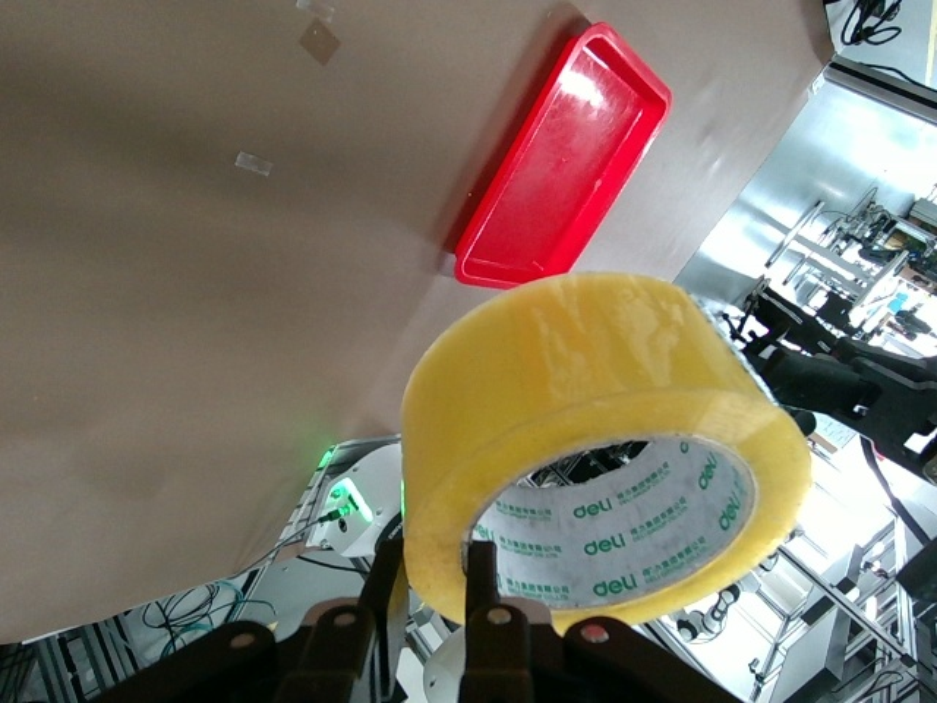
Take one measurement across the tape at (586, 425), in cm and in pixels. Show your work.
True size ≈ 10.1 cm
Edges: (403, 457), (807, 446)
Size in pixels = √((807 - 403)² + (457 - 446)²) = 404 px
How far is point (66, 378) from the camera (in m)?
0.492
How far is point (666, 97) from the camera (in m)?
0.770
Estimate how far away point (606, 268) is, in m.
1.071
